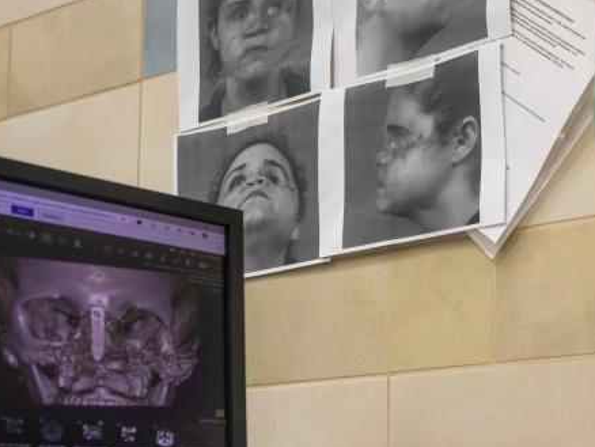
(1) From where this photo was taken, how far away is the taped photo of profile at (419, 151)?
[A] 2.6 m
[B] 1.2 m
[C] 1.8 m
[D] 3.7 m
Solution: C
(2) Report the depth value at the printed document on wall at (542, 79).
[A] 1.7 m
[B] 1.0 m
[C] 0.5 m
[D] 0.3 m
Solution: A
